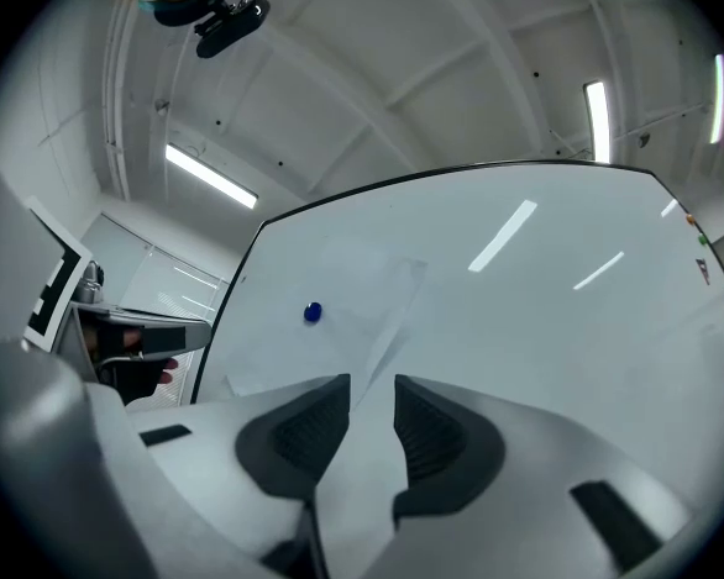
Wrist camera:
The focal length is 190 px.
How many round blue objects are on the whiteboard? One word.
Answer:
One
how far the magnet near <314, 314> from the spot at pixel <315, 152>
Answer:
The magnet near <314, 314> and the spot at pixel <315, 152> are 9.0 ft apart.
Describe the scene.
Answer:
A gripper with two dark, ridged fingertips points toward a large whiteboard with a round blue object on it. Another gripper-like device, with a person's fingers visible, is at the left. Long bright lights hang from a pale ceiling above.
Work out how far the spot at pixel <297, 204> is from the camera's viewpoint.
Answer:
The distance between the lens and the spot at pixel <297, 204> is 8.9 ft.
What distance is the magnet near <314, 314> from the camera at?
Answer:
The photo places the magnet near <314, 314> at a depth of 0.9 ft.
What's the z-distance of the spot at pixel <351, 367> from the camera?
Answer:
In camera coordinates, the spot at pixel <351, 367> has a depth of 0.7 ft.
